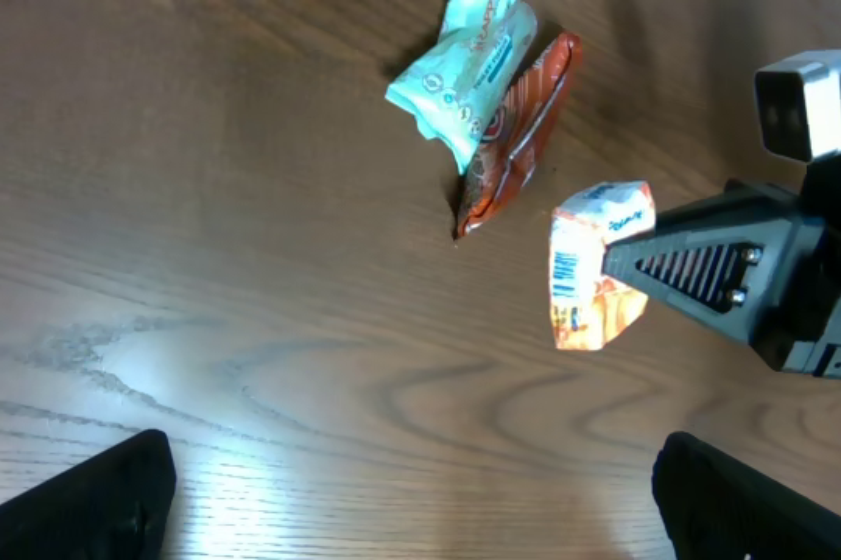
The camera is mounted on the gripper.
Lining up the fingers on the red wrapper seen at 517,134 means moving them 0.077 m right and 0.007 m up.
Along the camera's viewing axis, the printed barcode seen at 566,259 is 0.232 m out.
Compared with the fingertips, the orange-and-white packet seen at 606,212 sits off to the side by 0.087 m right.
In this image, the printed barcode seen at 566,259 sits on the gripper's right.
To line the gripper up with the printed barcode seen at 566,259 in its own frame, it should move 0.071 m right and 0.021 m down.
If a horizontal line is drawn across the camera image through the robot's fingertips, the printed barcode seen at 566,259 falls above it.
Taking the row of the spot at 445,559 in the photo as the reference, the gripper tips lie above it.
